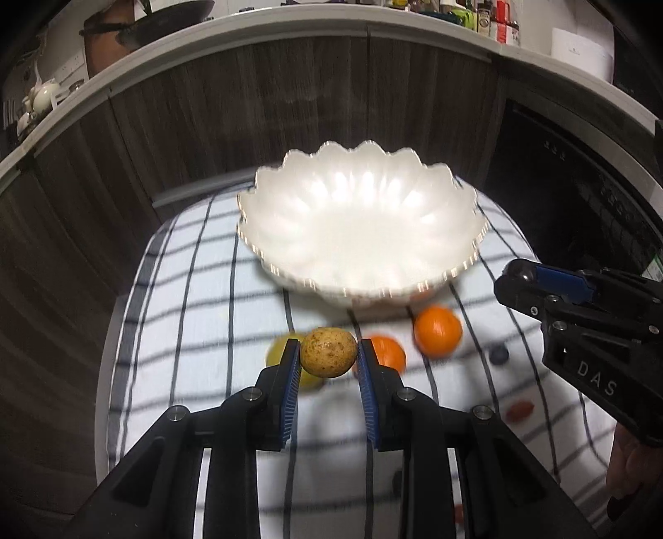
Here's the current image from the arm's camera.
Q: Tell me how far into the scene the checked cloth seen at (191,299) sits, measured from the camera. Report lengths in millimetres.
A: 264 millimetres
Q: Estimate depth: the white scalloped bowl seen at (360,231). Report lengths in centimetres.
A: 31.6 centimetres
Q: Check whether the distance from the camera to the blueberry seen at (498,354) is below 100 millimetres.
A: no
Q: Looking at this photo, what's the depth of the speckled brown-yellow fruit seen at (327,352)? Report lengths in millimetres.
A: 108 millimetres
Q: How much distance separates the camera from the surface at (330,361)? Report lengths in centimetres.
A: 10.7 centimetres
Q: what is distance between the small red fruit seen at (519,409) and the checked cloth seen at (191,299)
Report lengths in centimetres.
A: 36.0 centimetres
